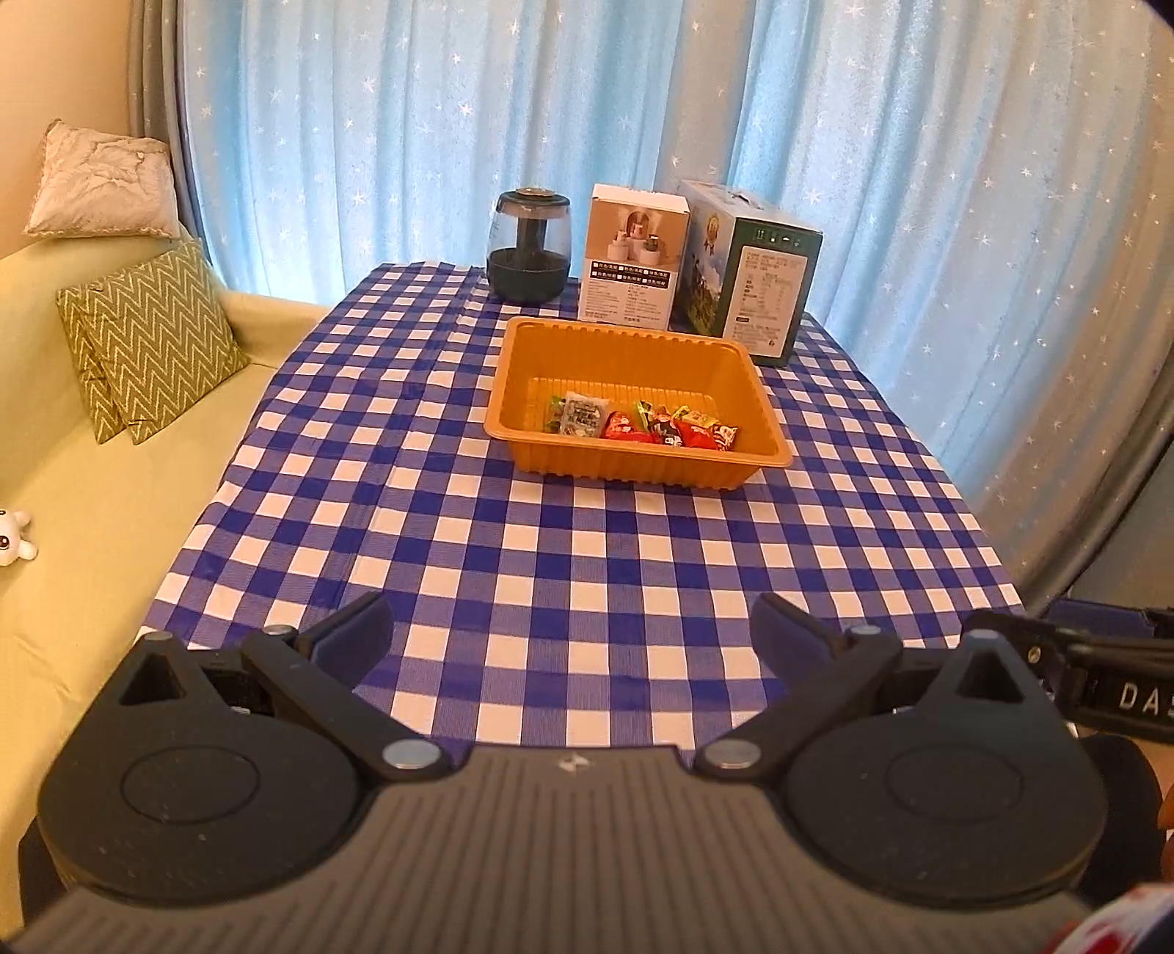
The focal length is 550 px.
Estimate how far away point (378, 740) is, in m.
0.062
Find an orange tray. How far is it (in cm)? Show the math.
Location: (763, 410)
Opposite edges: (491, 389), (780, 424)
Span in pixels = sqrt((780 - 491)**2 + (424 - 389)**2) = 291 px
Actual span ~ 27.7 cm
Depth = focal length * actual span / span in pixels = 550 * 27.7 / 291 = 52.4 cm
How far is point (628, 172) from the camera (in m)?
0.962
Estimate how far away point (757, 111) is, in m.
0.808
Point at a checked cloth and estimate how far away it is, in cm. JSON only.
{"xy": [557, 557], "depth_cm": 43.5}
